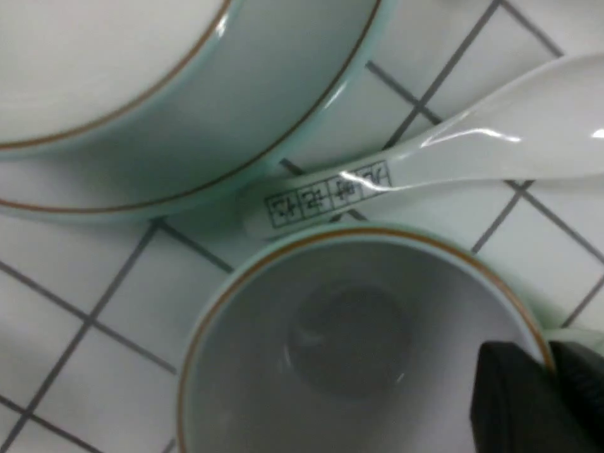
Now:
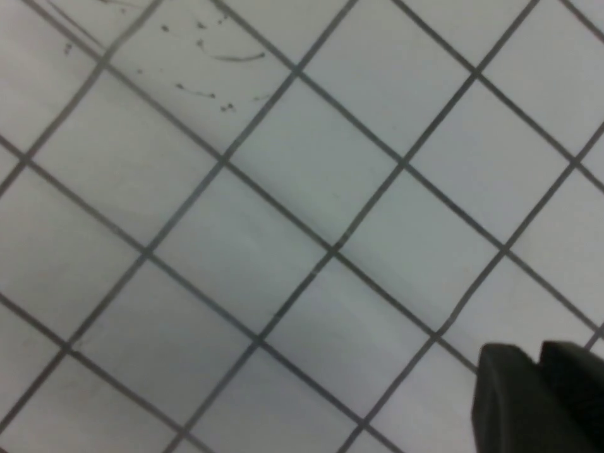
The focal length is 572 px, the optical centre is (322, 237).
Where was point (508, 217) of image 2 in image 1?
out of view
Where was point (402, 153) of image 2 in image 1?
out of view
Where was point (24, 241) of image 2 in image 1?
out of view
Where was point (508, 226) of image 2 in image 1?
out of view
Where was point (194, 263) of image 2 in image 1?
out of view
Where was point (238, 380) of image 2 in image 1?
out of view
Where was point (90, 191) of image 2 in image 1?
out of view
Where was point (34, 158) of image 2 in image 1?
out of view
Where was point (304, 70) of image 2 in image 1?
out of view
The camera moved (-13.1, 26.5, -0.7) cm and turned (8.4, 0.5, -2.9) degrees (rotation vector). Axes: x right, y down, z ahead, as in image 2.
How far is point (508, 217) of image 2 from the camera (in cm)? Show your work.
In image 1: out of view, so can't triangulate
Depth by eye ≈ 20.5 cm
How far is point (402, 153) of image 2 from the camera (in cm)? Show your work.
In image 1: out of view, so can't triangulate
Depth by eye ≈ 19.9 cm
